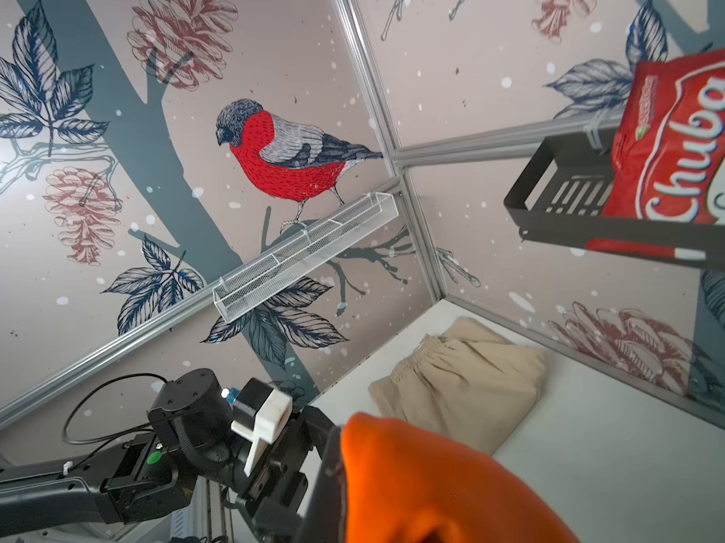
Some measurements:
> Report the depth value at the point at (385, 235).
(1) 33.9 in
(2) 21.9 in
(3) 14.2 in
1
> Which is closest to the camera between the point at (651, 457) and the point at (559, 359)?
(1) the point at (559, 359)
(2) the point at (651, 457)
2
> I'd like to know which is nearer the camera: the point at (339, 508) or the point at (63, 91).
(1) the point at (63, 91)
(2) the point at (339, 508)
2
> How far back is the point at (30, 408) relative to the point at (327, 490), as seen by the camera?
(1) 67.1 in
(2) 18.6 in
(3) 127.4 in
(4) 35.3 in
2
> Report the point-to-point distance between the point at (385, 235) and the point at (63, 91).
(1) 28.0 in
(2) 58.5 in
1
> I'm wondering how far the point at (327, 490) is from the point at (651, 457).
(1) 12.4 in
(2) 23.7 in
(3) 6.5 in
2
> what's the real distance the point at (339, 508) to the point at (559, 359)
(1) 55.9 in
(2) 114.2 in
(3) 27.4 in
3
